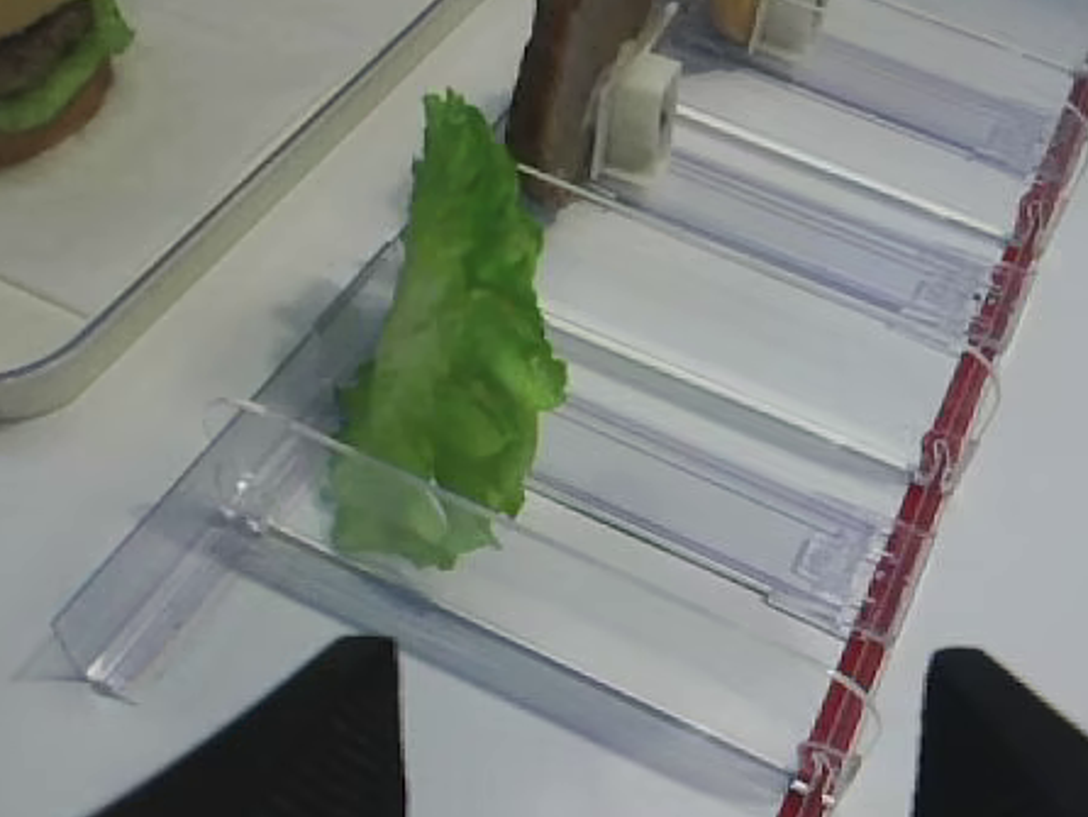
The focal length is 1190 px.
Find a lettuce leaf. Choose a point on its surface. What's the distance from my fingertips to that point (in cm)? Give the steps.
Where the fingertips would meet: pixel (673, 702), depth ≈ 12.2 cm
Lettuce leaf: pixel (457, 386), depth ≈ 27.8 cm
Ahead = object depth - fingertip depth = 27.8 - 12.2 = 15.6 cm
Right of the fingertips ≈ -5.1 cm
Down from the fingertips ≈ -4.2 cm
Straight-line distance = √(ahead² + right² + down²) = √(15.6² + (-5.1)² + (-4.2)²) = 16.9 cm
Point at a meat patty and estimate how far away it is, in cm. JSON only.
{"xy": [18, 62], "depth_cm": 36.3}
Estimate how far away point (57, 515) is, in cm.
31.4
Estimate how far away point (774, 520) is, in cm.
34.1
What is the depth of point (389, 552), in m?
0.309
